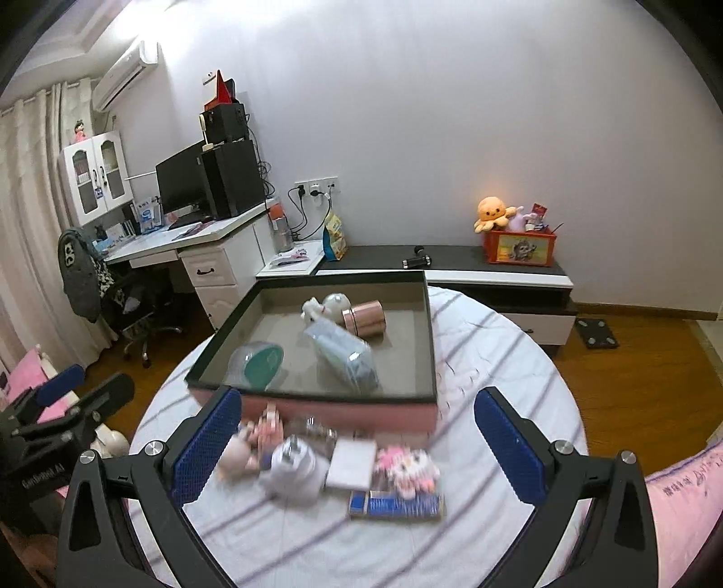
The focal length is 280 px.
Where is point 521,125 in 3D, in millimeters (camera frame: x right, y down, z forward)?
(772, -864, 920)

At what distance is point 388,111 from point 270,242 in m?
0.90

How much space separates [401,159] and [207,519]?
4.621ft

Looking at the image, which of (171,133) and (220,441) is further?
(171,133)

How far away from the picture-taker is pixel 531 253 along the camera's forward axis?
41.71 inches

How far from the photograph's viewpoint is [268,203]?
4.454ft

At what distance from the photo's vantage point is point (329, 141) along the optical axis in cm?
120.1

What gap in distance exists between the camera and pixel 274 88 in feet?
3.49

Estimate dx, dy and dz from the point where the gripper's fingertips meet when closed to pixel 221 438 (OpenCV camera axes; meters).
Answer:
(-0.051, 0.011, -0.043)

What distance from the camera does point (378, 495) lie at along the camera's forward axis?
0.20 m

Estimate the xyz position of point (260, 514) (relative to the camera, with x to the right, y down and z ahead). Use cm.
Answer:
(-8.7, 18.6, 19.3)

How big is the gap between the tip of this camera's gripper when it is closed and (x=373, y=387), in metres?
0.18

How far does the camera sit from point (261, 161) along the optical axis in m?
1.33

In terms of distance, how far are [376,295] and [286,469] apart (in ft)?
0.98

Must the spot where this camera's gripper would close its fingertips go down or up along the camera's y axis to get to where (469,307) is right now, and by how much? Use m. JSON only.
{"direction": "up", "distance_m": 0.041}

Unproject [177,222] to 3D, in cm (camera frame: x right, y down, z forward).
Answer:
(-115.4, -56.8, 147.0)

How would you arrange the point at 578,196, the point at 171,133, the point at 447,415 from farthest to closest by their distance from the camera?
the point at 171,133
the point at 578,196
the point at 447,415

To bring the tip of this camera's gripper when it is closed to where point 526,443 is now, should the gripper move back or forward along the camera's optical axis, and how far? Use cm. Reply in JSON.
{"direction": "back", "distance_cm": 6.3}

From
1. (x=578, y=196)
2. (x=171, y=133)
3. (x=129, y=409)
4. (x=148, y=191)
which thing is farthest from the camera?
(x=148, y=191)

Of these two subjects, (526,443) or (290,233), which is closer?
(526,443)

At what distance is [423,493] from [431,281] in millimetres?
976

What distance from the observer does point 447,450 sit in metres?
0.23

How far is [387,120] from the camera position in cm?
108.5

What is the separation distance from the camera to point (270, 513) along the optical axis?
0.637ft

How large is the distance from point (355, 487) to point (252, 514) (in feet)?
0.34

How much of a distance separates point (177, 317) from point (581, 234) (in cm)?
282.2

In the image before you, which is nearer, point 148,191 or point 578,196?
point 578,196
